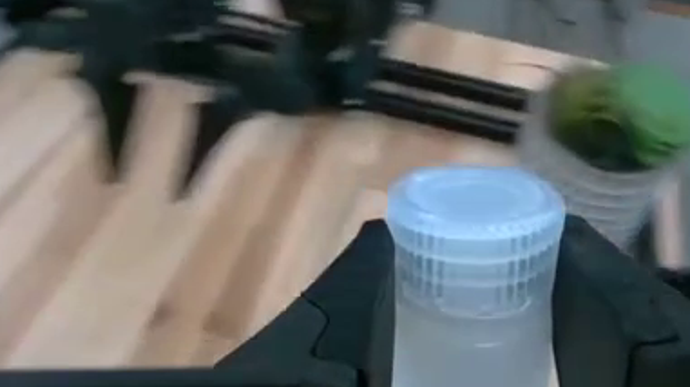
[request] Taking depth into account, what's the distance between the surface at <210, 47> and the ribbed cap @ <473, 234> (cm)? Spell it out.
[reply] thirty-one centimetres
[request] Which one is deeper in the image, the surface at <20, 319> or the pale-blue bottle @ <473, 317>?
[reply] the surface at <20, 319>
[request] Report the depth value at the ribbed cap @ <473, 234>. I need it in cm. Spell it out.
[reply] nine centimetres
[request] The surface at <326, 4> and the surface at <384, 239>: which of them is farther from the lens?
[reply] the surface at <326, 4>
